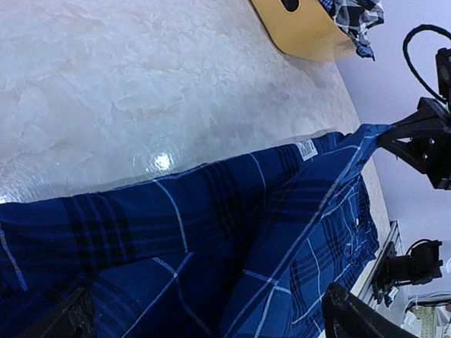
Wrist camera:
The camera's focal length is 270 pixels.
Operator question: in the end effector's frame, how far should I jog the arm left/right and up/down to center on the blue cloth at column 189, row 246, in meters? You'd move 0.012 m to the left and 0.055 m down.
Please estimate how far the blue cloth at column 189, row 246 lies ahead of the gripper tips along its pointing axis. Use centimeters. 9.3 cm.
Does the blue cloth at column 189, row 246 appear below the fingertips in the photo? No.
